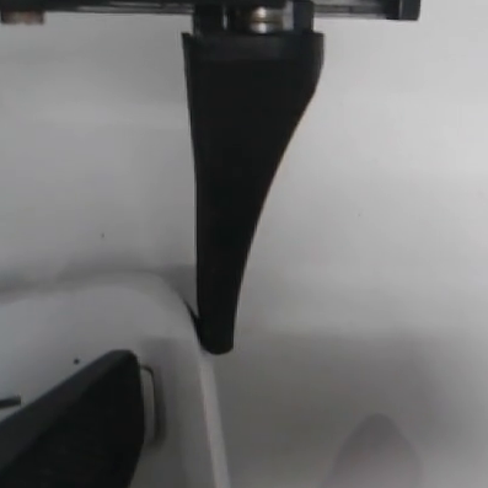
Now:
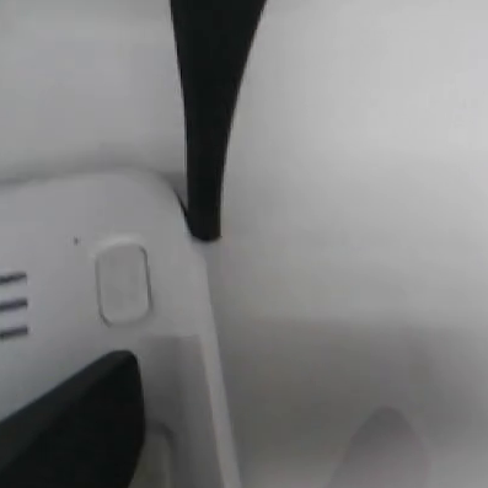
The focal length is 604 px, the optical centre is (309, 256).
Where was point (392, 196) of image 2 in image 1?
[409, 283]
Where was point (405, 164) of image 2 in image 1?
[421, 248]
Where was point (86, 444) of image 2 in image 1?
on the gripper
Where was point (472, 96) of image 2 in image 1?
out of view
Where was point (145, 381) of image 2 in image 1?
on the gripper
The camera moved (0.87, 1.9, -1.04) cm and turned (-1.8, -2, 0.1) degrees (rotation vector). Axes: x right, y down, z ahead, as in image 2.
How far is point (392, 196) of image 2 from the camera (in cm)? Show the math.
In image 1: (409, 283)
Lens distortion: small
Corrected for the turn = (409, 283) rotated by (1.8, 2, -0.1) degrees = (431, 264)
Disparity in y = 264 - 196 = 68 px
Pixels from centre = 264 - 256 = 8 px
Depth = (focal length * move down - pixels from centre * move ahead) / disparity = (604 * 1.9 - 8 * (-1.04)) / 68 = (1147.6 - (-8.32)) / 68 = 1155.92 / 68 = 17.0 cm
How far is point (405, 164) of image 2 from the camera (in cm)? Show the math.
In image 1: (421, 248)
Lens distortion: small
Corrected for the turn = (421, 248) rotated by (1.8, 2, -0.1) degrees = (443, 229)
Disparity in y = 229 - 164 = 65 px
Pixels from centre = 229 - 256 = -27 px
Depth = (focal length * move down - pixels from centre * move ahead) / disparity = (604 * 1.9 - (-27) * (-1.04)) / 65 = (1147.6 - 28.08) / 65 = 1119.52 / 65 = 17.2 cm
